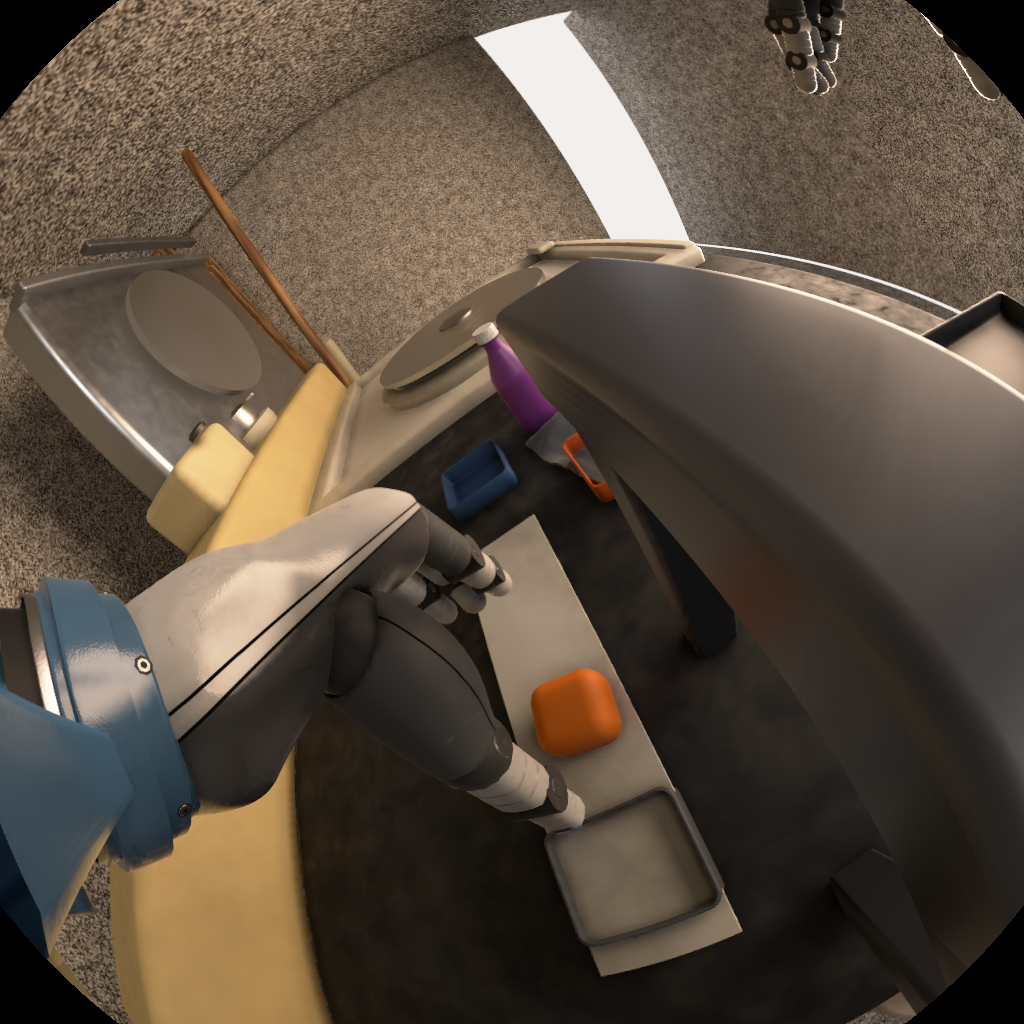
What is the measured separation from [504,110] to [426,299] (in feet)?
5.22

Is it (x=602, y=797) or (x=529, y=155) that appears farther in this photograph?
(x=529, y=155)

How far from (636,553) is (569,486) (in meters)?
0.14

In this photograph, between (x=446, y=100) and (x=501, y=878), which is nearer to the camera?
(x=501, y=878)

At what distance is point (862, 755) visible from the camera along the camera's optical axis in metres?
0.03

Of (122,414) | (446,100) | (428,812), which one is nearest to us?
(428,812)

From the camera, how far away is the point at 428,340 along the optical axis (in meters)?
1.09

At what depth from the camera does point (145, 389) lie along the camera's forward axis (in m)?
0.58

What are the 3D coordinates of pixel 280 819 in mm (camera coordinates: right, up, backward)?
(-299, -398, -328)

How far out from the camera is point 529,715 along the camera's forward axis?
0.29m

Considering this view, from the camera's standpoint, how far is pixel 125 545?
0.84m

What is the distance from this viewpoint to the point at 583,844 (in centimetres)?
20.1

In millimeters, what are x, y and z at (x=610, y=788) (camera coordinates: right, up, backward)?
(70, -196, -221)

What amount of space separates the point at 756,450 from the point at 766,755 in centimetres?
28.1

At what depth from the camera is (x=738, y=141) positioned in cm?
146.9

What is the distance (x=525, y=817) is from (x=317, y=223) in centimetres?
300.6

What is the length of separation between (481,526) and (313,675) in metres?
0.44

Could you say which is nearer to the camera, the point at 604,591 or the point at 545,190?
the point at 604,591

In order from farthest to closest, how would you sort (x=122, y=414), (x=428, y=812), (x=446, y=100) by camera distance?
(x=446, y=100), (x=122, y=414), (x=428, y=812)

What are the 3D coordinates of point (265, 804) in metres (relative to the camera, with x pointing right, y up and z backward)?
(-0.316, -0.375, -0.327)

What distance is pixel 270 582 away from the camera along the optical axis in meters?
0.08

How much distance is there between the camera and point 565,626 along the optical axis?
331mm

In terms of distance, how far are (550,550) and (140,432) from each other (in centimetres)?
85.2
